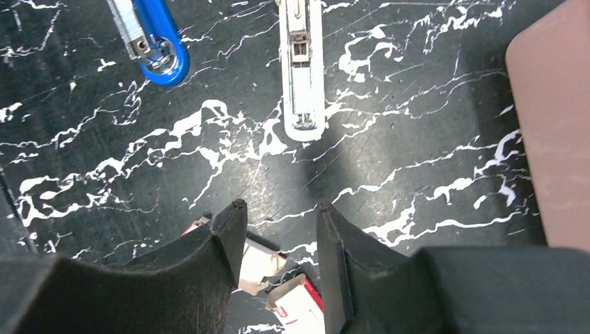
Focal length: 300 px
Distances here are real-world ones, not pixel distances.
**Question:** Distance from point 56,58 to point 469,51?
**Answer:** About 0.323 metres apart.

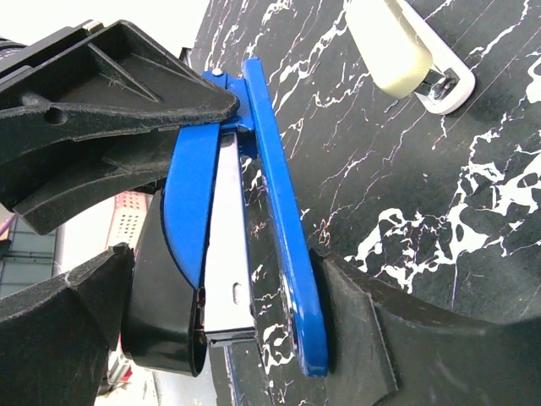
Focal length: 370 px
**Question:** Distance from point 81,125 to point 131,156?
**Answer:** About 0.037 metres apart.

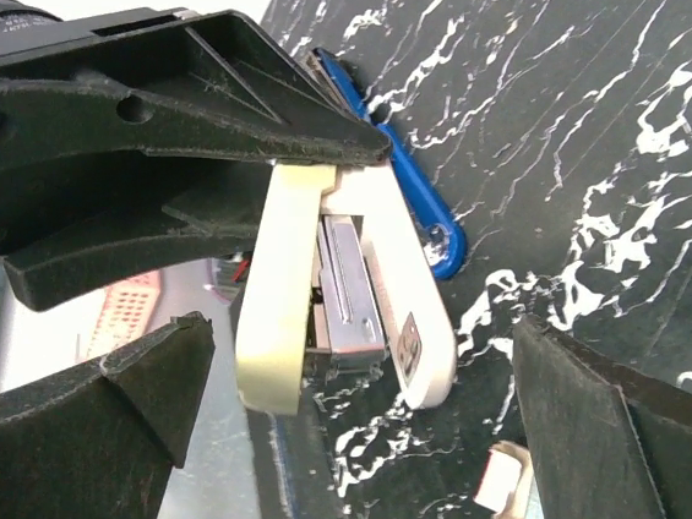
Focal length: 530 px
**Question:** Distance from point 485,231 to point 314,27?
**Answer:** About 0.370 metres apart.

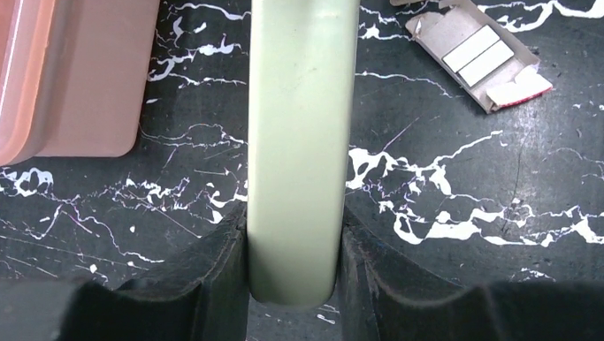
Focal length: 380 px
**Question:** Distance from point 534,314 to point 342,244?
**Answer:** About 0.082 metres apart.

